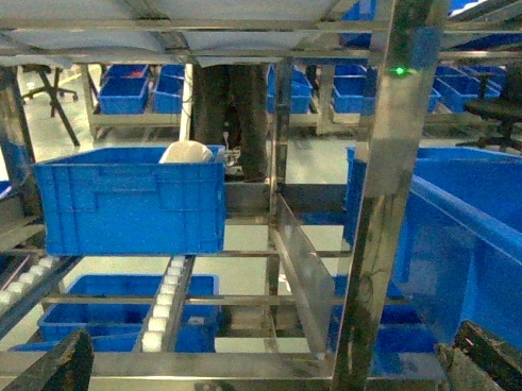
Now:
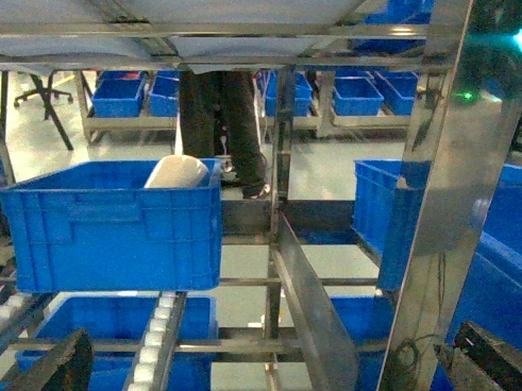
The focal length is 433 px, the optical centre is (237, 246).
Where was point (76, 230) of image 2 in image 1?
[99, 199]
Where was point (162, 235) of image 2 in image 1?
[174, 204]
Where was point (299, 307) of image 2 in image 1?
[293, 270]
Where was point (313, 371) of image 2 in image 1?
[303, 317]
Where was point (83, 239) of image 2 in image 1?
[105, 207]
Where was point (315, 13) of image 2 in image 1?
[301, 11]
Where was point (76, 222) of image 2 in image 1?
[99, 192]
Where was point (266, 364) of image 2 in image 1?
[265, 340]
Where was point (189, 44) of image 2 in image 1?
[198, 38]
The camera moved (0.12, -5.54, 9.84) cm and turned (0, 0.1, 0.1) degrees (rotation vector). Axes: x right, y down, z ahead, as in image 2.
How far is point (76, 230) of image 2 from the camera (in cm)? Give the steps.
In image 1: (99, 199)
Lens distortion: small
Corrected for the turn = (99, 199) rotated by (0, -0.1, -0.1) degrees = (98, 199)
Shift in y = 199 - 230 = -31 px
Pixels from centre = 199 - 246 = -47 px
Depth = (focal length · move down - pixels from centre · move ahead) / shift = (433 · (-5.54) - (-47) · 9.84) / (-31) = (-2398.82 - (-462.48)) / (-31) = -1936.34 / (-31) = 62.5 cm
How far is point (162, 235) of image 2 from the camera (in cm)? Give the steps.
In image 1: (174, 204)
Lens distortion: small
Corrected for the turn = (174, 204) rotated by (0, -0.1, -0.1) degrees = (173, 204)
Shift in y = 204 - 235 = -31 px
Pixels from centre = 204 - 246 = -42 px
Depth = (focal length · move down - pixels from centre · move ahead) / shift = (433 · (-5.54) - (-42) · 9.84) / (-31) = (-2398.82 - (-413.28)) / (-31) = -1985.54 / (-31) = 64.0 cm
